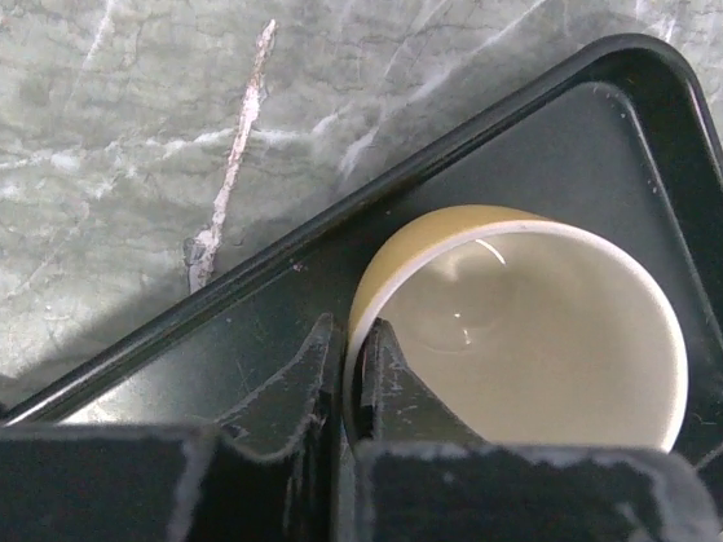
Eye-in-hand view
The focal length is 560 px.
Operator: Which is closer to the camera if you compare the surface at 298,327 and the surface at 84,61?
Robot: surface at 84,61
Operator: the depth at the surface at 362,140? Report lengths in mm.
Robot: 214
Operator: Tell me the distance from the camera to the surface at 201,249. Report lengths in mm.
Robot: 207
Operator: Does the surface at 564,334 or the surface at 335,273 sit farther from the camera?
Robot: surface at 335,273
Operator: How much is the distance from the surface at 335,273 to the surface at 298,327? Report lengths in mm.
Robot: 26
Operator: Distance of the surface at 42,356 relative to the surface at 362,140? Report lengths in mm.
Robot: 140
Operator: Can you tell how far the surface at 42,356 is from the camera? Report lengths in mm.
Robot: 202
